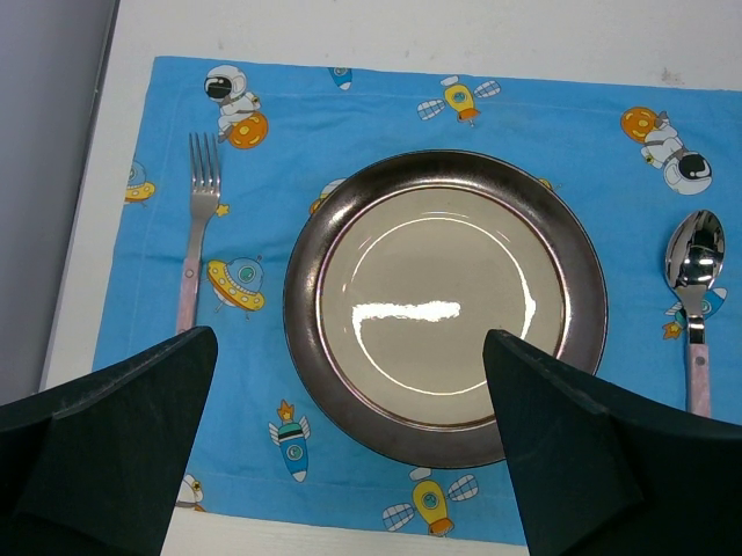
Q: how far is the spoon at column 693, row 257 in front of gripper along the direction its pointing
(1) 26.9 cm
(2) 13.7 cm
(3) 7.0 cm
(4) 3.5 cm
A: (2) 13.7 cm
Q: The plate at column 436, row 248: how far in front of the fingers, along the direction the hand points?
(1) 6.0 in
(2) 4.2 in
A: (1) 6.0 in
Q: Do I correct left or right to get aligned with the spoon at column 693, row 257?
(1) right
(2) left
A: (1) right
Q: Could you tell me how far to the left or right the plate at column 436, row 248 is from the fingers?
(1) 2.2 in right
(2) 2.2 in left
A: (1) 2.2 in right
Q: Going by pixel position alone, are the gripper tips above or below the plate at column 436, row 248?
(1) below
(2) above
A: (1) below
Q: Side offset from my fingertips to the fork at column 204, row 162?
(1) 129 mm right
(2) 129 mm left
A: (2) 129 mm left
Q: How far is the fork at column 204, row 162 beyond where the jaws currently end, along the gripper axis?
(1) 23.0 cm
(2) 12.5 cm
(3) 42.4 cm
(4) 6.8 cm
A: (1) 23.0 cm
